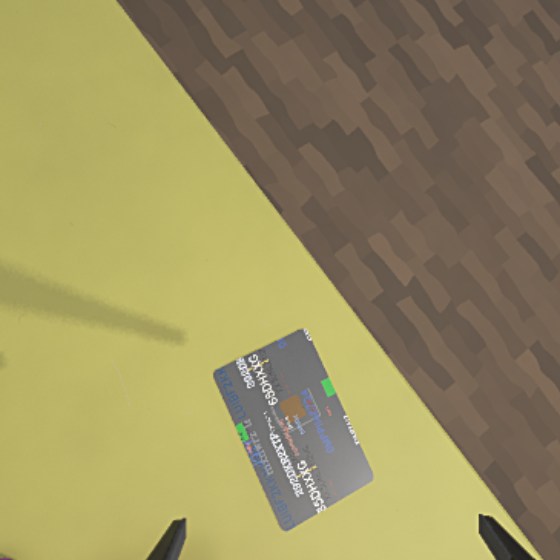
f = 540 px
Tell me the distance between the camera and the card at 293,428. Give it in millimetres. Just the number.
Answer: 275
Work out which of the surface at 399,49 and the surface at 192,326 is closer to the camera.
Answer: surface at 192,326
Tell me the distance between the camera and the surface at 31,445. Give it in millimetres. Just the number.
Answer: 251
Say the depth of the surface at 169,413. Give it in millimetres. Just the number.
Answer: 265
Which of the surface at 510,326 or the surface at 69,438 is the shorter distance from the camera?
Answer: surface at 69,438
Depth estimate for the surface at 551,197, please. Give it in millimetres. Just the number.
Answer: 1176
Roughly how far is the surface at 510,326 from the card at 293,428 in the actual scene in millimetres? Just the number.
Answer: 960
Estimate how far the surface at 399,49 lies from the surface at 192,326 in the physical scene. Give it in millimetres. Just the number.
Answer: 1069
